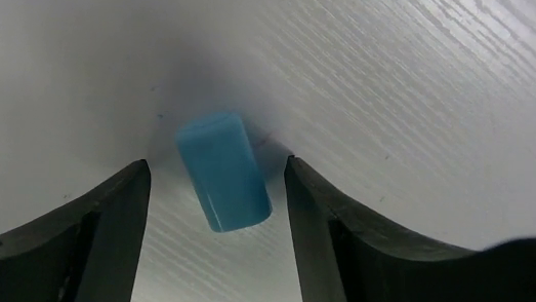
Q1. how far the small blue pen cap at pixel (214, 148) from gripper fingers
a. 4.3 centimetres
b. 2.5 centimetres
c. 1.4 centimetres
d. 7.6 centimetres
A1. c

